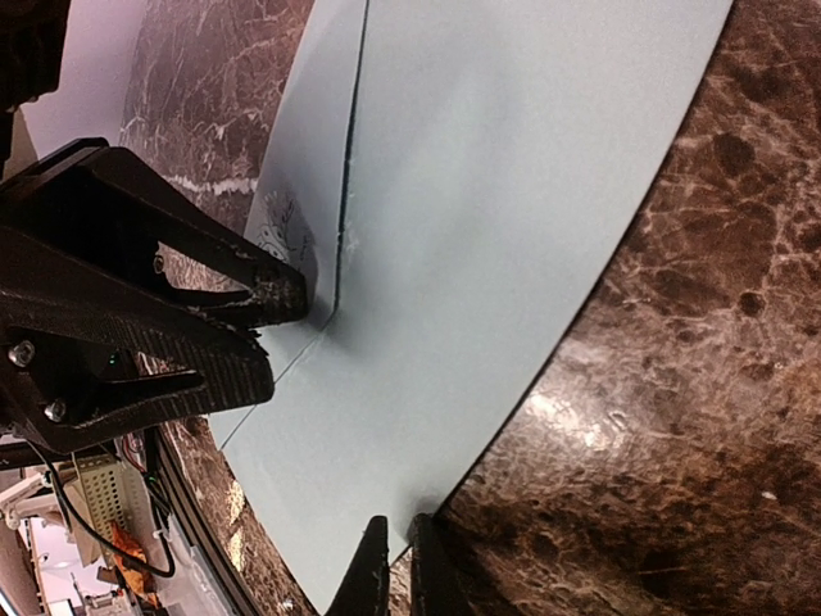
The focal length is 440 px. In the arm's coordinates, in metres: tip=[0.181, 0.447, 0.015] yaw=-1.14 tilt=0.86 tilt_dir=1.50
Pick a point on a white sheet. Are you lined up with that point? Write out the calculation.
White sheet: at (517, 122)
Going straight down, the gripper lands at: (411, 526)
Error right in the image ≈ 0.027 m
Error up in the image ≈ 0.085 m
Image right, in the arm's axes = (cos(yaw), sin(yaw)) = (cos(-1.14), sin(-1.14)) = (0.418, -0.909)
Image up, in the arm's axes = (-sin(yaw), cos(yaw)) = (0.909, 0.418)
Move = error right × image right + error up × image up = 0.027 × (0.418, -0.909) + 0.085 × (0.909, 0.418) = (0.089, 0.011) m
New position = tip + move = (0.181, 0.447) + (0.089, 0.011) = (0.270, 0.458) m
Length of the move = √(0.089² + 0.011²) = 0.090 m
Lined up (within 0.02 m)? 0.090 ≥ 0.02, so no
